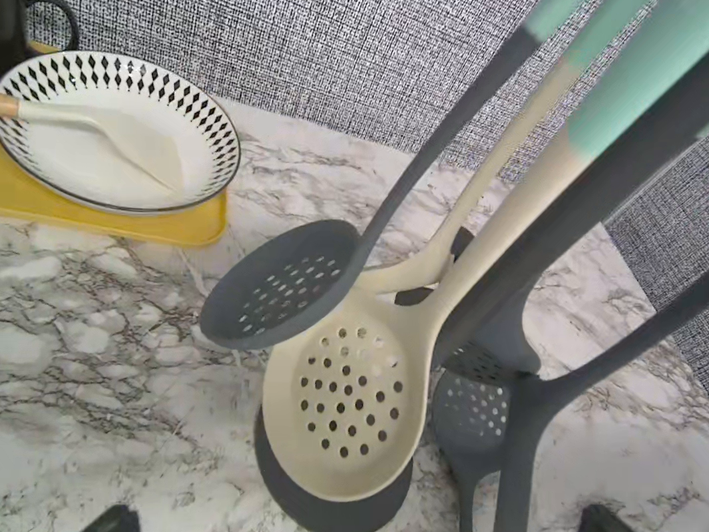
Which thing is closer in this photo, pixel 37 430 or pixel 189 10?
pixel 37 430

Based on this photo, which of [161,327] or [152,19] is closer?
[161,327]

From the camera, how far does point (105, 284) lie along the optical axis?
1.148 feet

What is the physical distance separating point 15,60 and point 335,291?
0.392 metres

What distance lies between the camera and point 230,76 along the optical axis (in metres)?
0.578

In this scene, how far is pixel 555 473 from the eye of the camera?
450mm

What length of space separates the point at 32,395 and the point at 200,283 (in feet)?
0.471

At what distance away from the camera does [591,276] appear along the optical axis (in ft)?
2.332

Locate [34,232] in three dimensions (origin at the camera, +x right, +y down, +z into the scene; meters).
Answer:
(-0.253, -0.025, 0.348)

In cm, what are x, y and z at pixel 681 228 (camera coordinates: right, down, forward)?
(57.3, -6.2, 79.3)

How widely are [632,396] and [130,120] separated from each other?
26.06 inches

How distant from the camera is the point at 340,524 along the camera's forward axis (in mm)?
325

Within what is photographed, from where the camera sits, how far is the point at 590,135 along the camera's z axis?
133 millimetres

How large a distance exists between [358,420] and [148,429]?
16.4cm

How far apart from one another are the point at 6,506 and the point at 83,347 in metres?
0.099

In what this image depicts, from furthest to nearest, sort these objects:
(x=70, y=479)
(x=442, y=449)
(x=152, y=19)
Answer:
(x=152, y=19) > (x=442, y=449) > (x=70, y=479)

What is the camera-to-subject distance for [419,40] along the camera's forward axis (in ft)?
1.968

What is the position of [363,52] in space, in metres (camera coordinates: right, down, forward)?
(0.013, -0.264, 0.597)

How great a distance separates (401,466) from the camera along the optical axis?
0.690 ft

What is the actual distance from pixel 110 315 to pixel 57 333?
3.6 cm

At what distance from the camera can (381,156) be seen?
2.091 ft

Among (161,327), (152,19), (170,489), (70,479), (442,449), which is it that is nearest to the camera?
(70,479)

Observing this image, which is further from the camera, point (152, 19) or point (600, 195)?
point (152, 19)
